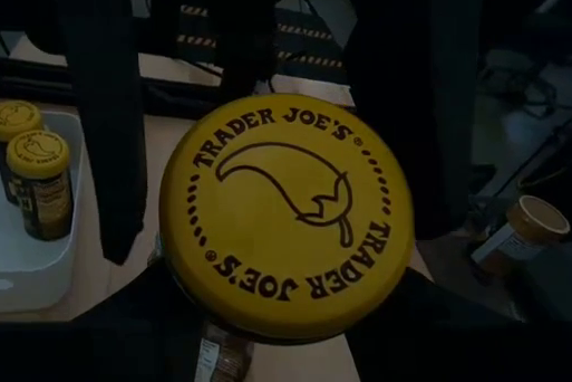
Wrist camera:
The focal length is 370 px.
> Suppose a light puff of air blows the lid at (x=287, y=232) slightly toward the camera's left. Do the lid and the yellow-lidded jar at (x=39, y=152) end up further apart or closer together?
Closer together
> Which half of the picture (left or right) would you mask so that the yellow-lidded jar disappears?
Left
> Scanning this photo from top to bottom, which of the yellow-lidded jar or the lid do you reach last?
The lid
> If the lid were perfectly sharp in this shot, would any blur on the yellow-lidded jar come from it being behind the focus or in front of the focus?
Behind the focus
